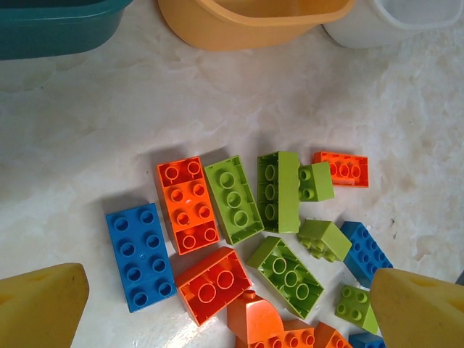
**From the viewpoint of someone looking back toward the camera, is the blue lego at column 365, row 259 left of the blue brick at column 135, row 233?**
Yes

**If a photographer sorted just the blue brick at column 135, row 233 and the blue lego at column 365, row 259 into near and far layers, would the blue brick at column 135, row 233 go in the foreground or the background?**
The foreground

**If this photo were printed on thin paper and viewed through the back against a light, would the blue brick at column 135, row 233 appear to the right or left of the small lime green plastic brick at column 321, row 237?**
Right

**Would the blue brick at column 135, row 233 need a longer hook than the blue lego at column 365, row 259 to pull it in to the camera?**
No

